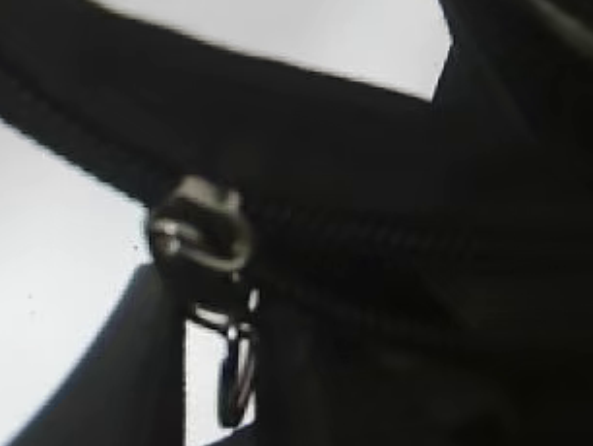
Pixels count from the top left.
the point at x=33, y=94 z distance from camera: 8.2 cm
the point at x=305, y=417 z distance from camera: 8.6 cm
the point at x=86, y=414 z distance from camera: 8.4 cm
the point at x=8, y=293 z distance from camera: 34.5 cm
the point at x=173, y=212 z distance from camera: 9.4 cm
